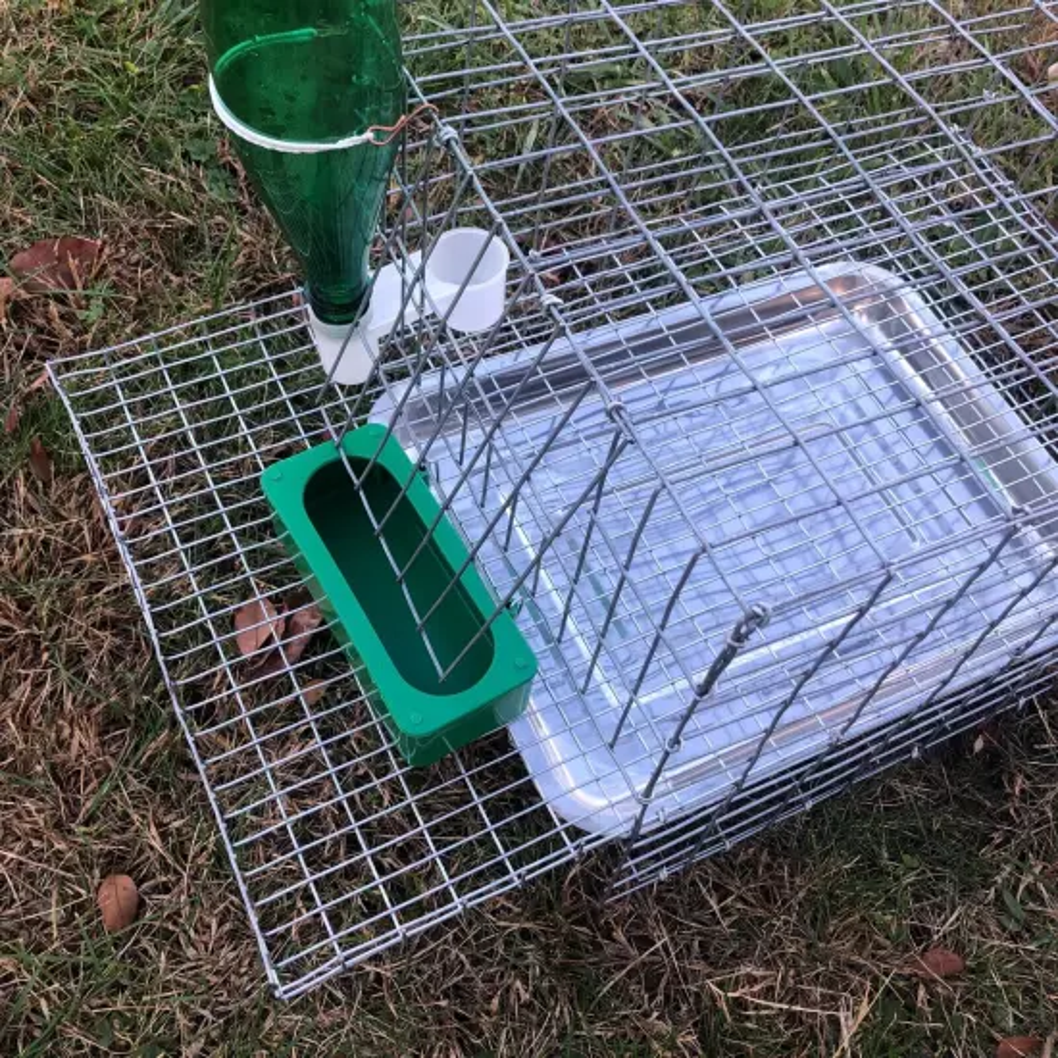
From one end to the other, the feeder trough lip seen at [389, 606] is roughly 0.17 m.
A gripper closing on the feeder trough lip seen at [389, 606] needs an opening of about 0.08 m.
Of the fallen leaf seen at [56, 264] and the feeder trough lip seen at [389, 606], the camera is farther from the fallen leaf.
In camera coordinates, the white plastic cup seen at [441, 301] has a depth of 0.87 m.
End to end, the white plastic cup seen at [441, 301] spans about 0.11 m.
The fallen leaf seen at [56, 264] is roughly 0.03 m across.
